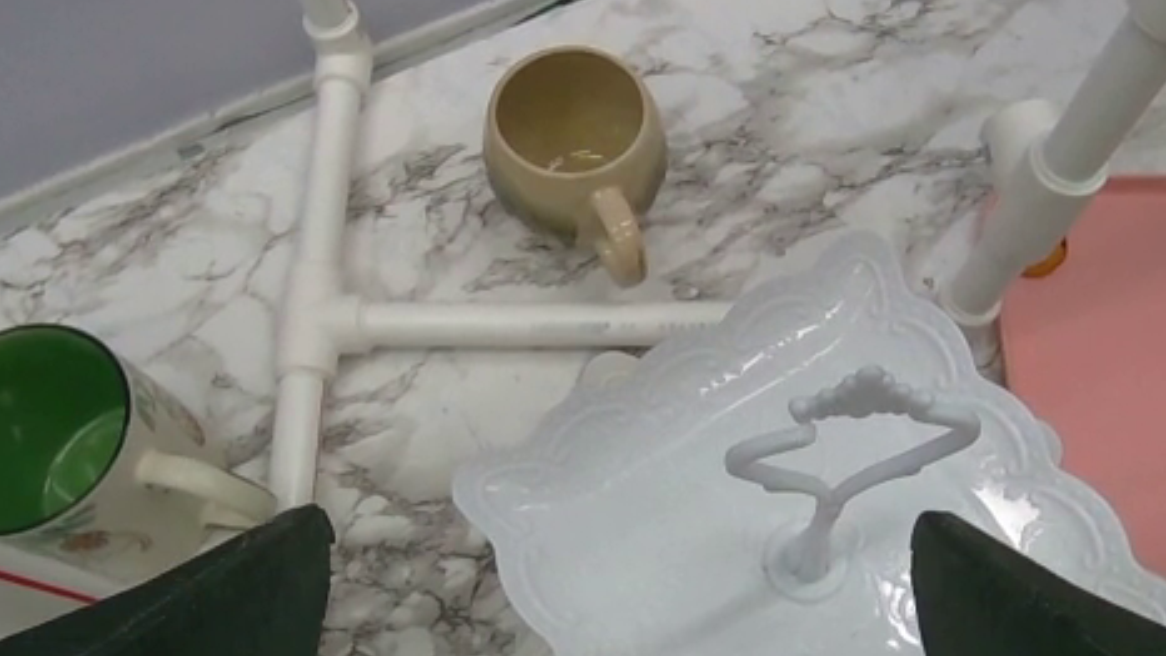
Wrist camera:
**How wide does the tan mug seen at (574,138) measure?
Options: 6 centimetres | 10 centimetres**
10 centimetres

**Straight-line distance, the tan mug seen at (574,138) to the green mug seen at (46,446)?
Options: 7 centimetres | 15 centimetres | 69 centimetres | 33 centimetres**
33 centimetres

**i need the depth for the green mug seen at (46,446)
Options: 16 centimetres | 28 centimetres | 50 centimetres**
50 centimetres

